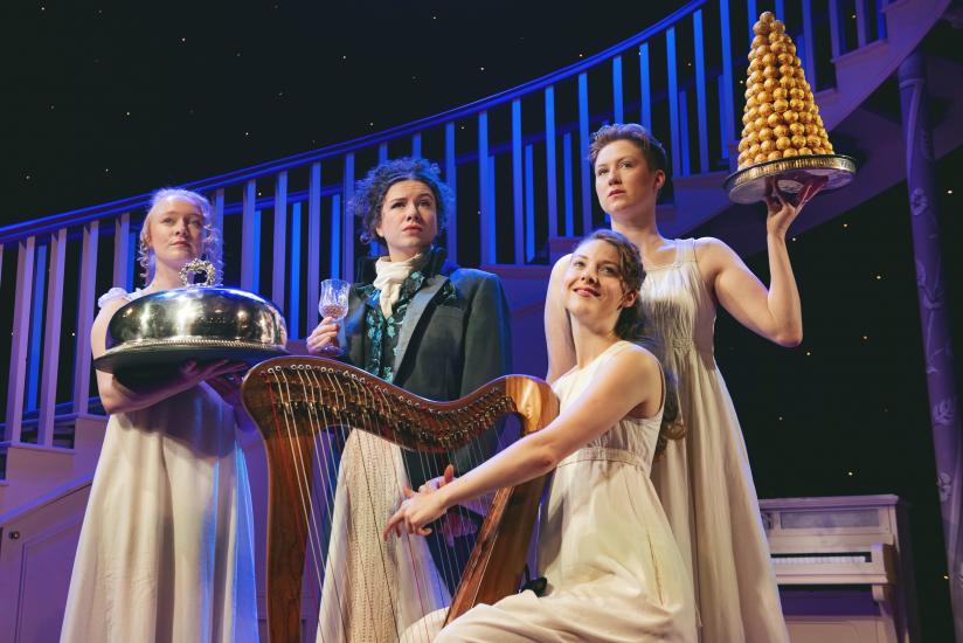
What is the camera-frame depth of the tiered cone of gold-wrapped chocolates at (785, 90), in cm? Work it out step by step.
Opposite edges: (764, 11), (788, 157)
Real size across the view ≈ 32.7 cm
Size in the image = sqrt((788 - 764)^2 + (157 - 11)^2) = 148 px
Focal length ≈ 1000 px
Depth = focal length * real size / size in the image = 1000 * 32.7 / 148 = 220.9 cm
